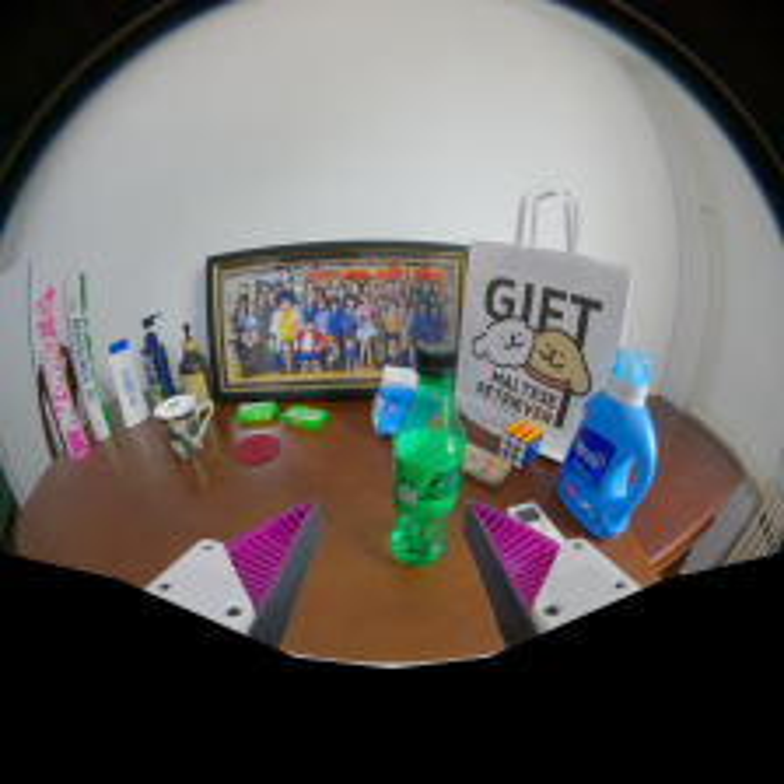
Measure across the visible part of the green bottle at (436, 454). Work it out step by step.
True size ≈ 5.9 cm
Edge pixels: (393, 453), (463, 456)
Size in pixels = √((463 - 393)² + (456 - 453)²) = 70 px
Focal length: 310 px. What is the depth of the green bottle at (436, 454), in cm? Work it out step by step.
Distance = focal length × true size / size in pixels = 310 × 5.9 / 70 = 26.1 cm
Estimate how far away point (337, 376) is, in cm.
68.5
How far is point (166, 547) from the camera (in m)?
0.28
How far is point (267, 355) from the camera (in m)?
0.66
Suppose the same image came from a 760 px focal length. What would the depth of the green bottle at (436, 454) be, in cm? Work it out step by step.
Distance = focal length × true size / size in pixels = 760 × 5.9 / 70 = 64.1 cm
